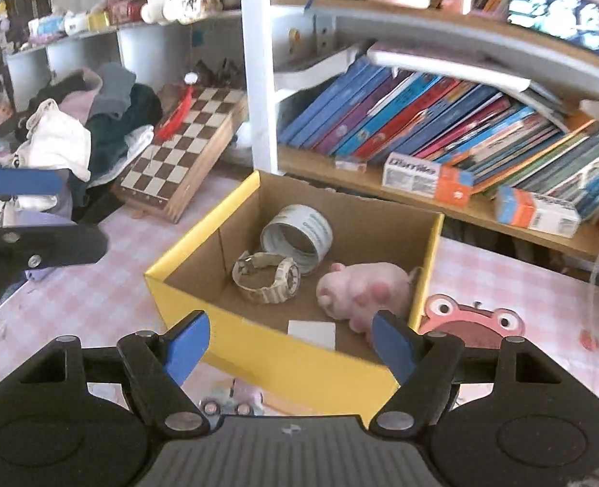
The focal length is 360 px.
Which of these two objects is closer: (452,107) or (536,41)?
(536,41)

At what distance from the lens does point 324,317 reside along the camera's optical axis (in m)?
0.41

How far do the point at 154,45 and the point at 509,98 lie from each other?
0.80 m

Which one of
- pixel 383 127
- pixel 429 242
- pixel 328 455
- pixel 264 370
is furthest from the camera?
pixel 383 127

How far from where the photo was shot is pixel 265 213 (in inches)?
19.12

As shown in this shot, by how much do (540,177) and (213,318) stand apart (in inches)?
20.86

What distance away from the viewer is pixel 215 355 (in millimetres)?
341

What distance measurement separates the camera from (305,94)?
2.015ft

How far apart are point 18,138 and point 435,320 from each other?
0.91 m

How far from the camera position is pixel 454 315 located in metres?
0.42

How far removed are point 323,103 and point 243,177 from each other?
0.700ft

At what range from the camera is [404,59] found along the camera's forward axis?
0.39 metres

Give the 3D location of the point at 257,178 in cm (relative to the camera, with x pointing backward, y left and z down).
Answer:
(-45.3, 5.3, -8.3)

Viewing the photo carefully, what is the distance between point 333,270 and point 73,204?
1.508 feet

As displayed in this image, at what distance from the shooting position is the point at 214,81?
2.170 feet

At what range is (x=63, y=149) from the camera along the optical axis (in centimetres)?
49.4

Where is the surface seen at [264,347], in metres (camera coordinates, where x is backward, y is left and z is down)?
(-0.283, 0.028, 0.084)

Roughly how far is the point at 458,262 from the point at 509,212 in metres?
0.12

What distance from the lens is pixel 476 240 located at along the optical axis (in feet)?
1.83

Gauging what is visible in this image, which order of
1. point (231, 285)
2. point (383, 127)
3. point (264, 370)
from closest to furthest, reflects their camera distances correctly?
1. point (264, 370)
2. point (231, 285)
3. point (383, 127)

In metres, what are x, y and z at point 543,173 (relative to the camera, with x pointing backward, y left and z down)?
(-0.477, -0.397, -0.109)

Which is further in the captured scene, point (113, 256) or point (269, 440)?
point (113, 256)
